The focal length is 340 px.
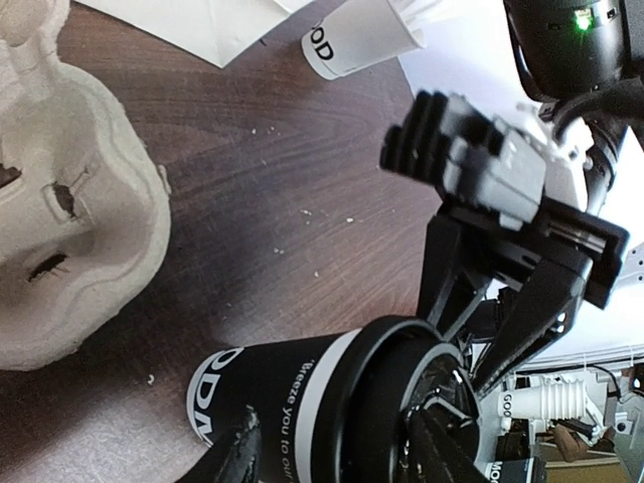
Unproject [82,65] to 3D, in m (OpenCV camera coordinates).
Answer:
(-0.139, -0.104, 0.135)

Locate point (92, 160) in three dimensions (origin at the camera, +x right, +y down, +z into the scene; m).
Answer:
(-0.098, -0.037, 0.111)

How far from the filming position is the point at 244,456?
0.07m

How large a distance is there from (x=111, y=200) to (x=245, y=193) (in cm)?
10.7

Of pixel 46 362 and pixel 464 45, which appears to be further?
pixel 464 45

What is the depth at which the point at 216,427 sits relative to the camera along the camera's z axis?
13.7 cm

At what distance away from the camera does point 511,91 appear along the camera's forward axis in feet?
1.75

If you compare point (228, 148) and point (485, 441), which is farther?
point (485, 441)

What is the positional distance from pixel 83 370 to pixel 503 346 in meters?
0.18

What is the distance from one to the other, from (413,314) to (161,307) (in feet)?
0.98

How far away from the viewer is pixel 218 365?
15.9cm

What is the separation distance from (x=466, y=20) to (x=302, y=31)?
0.42m

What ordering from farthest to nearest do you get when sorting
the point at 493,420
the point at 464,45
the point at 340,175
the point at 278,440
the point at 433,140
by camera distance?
the point at 493,420 → the point at 464,45 → the point at 340,175 → the point at 278,440 → the point at 433,140

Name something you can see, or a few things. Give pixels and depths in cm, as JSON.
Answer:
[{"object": "brown pulp carrier", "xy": [70, 202], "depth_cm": 12.4}]

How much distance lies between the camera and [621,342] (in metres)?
0.54

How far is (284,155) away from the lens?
0.855 ft

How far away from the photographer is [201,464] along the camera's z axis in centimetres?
6.2

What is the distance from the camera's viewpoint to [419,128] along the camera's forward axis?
0.256ft
